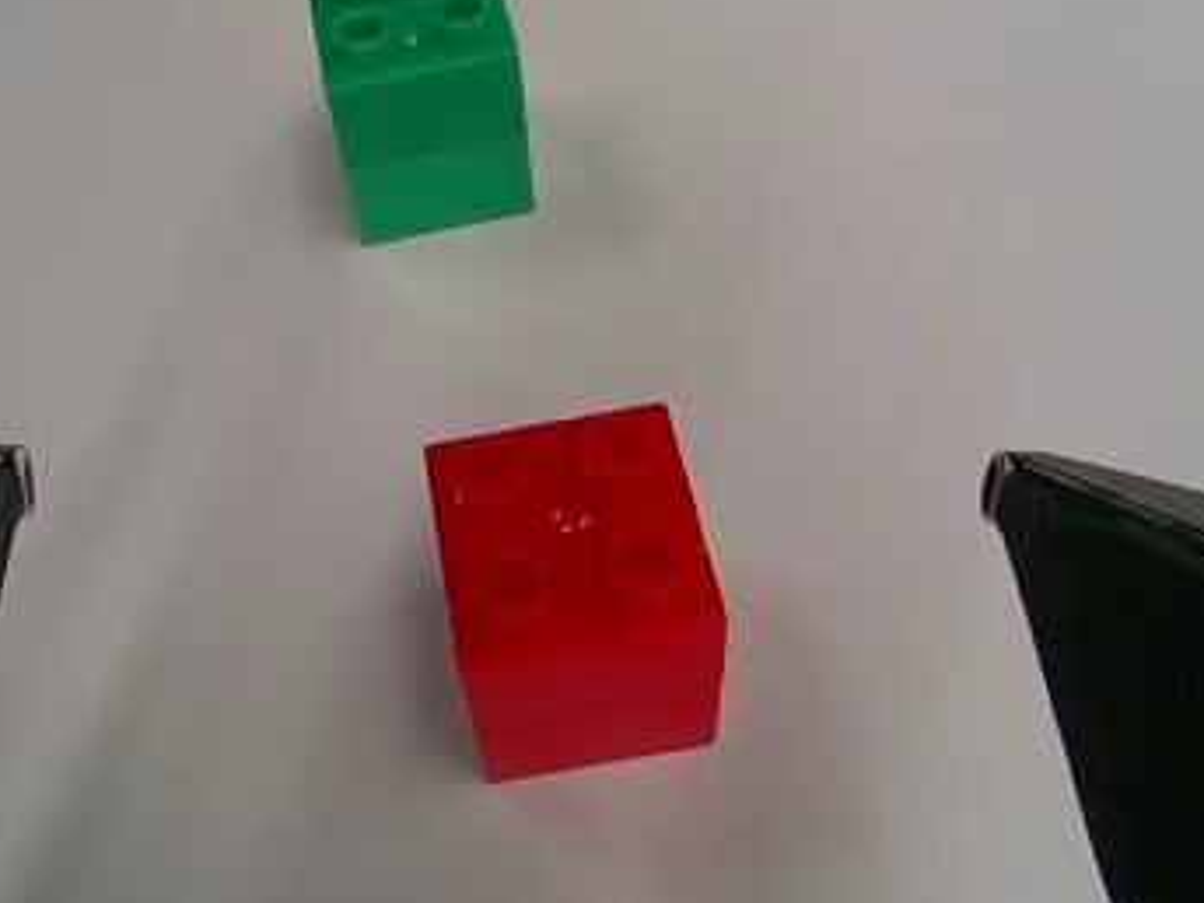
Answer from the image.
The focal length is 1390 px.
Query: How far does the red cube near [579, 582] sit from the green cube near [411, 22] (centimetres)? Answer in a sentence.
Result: The distance from the green cube near [411, 22] to the red cube near [579, 582] is 9.7 centimetres.
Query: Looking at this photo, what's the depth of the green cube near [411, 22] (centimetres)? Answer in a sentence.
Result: Seen from the camera, the green cube near [411, 22] lies at a depth of 20.6 centimetres.
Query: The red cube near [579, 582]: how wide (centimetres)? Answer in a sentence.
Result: From the image, the width of the red cube near [579, 582] is estimated at 2.8 centimetres.
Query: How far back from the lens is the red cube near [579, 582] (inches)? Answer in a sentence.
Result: The depth of the red cube near [579, 582] is 5.8 inches.
